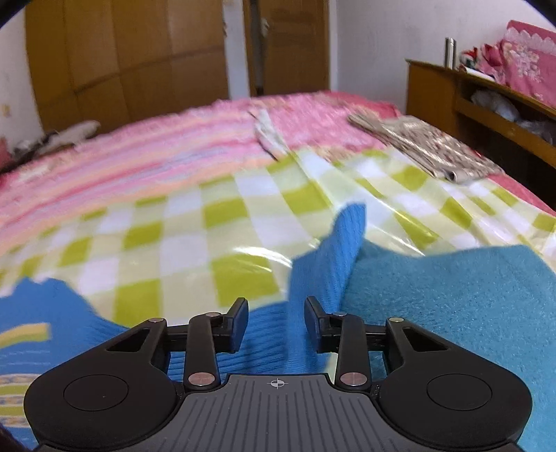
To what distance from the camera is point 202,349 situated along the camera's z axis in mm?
70

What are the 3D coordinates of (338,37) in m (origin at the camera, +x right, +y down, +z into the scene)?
(0.644, -2.165, 2.087)

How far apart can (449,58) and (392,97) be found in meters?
0.949

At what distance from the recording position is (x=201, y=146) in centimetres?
54.5

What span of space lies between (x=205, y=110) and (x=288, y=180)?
684 mm

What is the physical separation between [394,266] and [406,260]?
0.051 ft

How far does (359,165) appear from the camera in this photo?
41.1cm

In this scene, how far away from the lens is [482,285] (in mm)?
137

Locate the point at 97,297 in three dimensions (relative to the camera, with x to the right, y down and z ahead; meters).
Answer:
(-0.194, 0.061, 0.224)

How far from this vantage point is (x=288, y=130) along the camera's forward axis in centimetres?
58.7

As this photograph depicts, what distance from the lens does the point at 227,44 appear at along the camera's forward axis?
64.92 inches

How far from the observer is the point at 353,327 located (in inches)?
3.33

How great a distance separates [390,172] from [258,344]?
0.363m

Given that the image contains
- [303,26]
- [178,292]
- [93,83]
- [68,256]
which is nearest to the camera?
[178,292]

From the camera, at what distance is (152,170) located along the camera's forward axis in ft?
1.562

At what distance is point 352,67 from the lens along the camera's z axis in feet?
6.933

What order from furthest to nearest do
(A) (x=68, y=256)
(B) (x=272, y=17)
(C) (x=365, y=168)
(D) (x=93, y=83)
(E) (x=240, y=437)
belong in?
(B) (x=272, y=17) → (D) (x=93, y=83) → (C) (x=365, y=168) → (A) (x=68, y=256) → (E) (x=240, y=437)

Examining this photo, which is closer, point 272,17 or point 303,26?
point 272,17

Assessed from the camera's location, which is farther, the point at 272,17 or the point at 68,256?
the point at 272,17

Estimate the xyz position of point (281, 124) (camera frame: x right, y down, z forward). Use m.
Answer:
(0.010, -0.302, 0.631)

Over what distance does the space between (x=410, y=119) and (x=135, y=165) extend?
0.776 metres

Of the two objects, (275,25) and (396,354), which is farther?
(275,25)

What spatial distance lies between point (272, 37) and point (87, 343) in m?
2.608
